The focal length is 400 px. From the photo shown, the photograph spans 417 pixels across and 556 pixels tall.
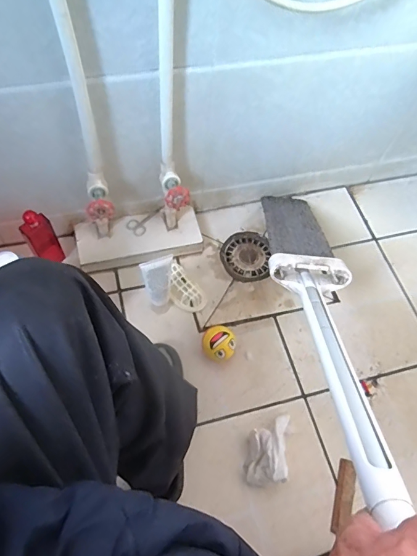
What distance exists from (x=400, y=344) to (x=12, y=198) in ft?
2.745

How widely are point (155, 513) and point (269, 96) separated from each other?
2.234ft

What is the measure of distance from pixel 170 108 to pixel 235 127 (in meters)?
0.150

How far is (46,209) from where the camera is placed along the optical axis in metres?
0.831

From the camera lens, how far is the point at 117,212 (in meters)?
0.876

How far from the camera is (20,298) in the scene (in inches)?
12.69

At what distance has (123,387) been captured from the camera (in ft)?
1.326

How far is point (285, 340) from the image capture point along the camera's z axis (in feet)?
2.675

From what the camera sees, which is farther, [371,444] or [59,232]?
[59,232]

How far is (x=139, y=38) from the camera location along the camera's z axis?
1.895 feet

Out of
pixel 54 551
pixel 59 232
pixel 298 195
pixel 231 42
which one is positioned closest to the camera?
pixel 54 551

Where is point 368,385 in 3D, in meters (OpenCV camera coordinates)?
(0.309, 0.208, 0.774)

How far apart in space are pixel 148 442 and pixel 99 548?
10.70 inches

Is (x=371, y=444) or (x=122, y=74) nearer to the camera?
(x=371, y=444)

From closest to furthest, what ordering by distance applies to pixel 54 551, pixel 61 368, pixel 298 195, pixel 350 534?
1. pixel 54 551
2. pixel 350 534
3. pixel 61 368
4. pixel 298 195

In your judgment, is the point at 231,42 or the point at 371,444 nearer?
the point at 371,444

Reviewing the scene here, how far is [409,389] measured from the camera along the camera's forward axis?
0.779m

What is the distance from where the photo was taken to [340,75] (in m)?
0.731

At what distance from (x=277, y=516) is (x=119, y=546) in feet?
1.606

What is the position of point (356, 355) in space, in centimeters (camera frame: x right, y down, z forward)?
(29.7, 15.7, 80.7)

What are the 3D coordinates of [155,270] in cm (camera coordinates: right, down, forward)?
(-9.3, -1.2, 70.5)

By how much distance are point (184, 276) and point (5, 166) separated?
393 mm

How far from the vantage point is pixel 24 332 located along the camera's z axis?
1.046 ft
